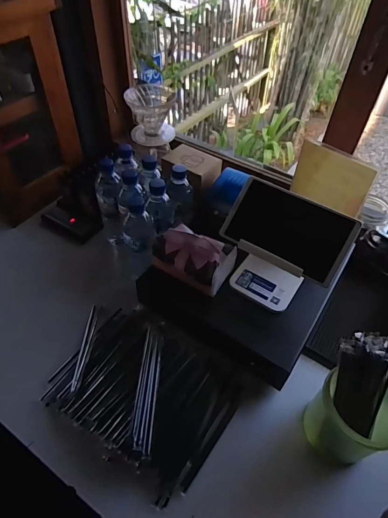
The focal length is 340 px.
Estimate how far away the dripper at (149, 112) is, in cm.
78.7
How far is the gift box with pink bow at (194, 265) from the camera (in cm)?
65.7
